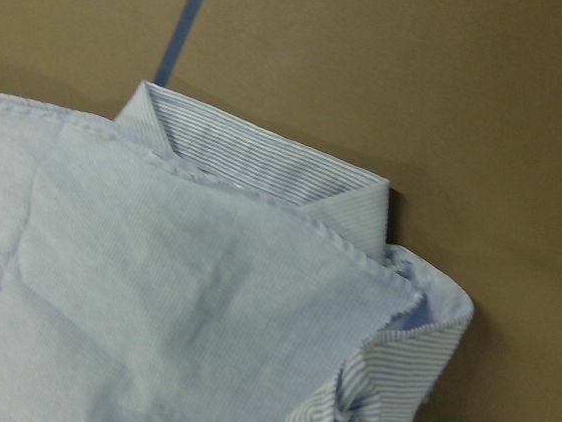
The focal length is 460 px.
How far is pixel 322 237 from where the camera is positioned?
25.3 cm

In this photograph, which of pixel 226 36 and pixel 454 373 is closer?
pixel 454 373

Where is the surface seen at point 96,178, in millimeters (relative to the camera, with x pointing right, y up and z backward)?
(-121, 22, -307)

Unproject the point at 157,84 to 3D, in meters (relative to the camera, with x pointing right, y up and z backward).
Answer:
(-0.078, 0.079, -0.293)

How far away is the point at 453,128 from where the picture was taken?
240mm

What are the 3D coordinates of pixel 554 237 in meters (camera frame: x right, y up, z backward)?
(0.136, -0.013, -0.225)

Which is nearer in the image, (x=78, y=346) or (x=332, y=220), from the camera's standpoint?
(x=332, y=220)

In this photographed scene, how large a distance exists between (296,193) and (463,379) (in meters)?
0.13

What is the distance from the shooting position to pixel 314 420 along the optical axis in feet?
0.47

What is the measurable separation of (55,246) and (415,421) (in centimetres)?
25.6

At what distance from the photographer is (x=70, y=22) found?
1.035 feet

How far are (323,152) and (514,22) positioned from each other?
0.383 ft

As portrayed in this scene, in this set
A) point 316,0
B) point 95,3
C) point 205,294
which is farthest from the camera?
point 95,3

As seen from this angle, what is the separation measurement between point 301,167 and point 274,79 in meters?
0.06

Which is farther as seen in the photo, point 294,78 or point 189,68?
point 189,68

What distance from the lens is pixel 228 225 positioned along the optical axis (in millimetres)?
273

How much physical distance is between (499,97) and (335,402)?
176mm

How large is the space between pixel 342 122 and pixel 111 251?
170mm

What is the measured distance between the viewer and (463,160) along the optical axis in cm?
23.9

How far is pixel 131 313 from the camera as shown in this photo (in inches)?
11.64

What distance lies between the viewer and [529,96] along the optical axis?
8.98 inches

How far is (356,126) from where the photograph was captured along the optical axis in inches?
10.04

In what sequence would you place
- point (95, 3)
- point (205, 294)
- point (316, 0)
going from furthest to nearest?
1. point (95, 3)
2. point (205, 294)
3. point (316, 0)
